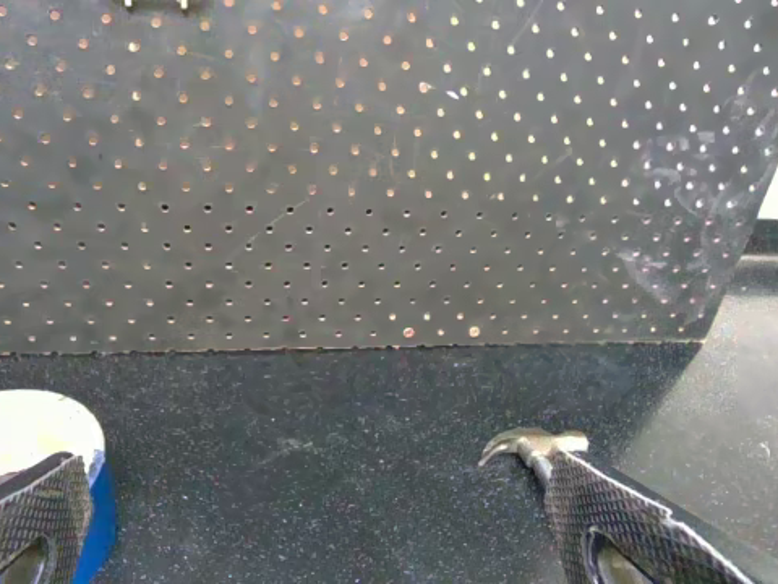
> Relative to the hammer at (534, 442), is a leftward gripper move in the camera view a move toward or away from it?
away from
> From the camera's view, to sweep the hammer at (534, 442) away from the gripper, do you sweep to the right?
yes
